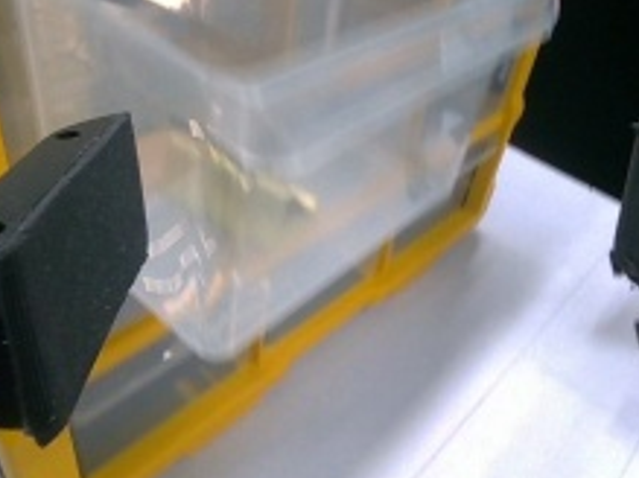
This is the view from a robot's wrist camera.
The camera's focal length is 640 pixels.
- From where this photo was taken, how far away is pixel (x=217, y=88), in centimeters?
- I'd estimate 10.6 centimeters.
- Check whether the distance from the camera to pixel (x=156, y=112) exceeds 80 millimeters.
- Yes.
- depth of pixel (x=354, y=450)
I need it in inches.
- Around 15.1 inches.
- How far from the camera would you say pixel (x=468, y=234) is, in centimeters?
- Maybe 55.0 centimeters.
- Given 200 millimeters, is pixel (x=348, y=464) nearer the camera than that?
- No.
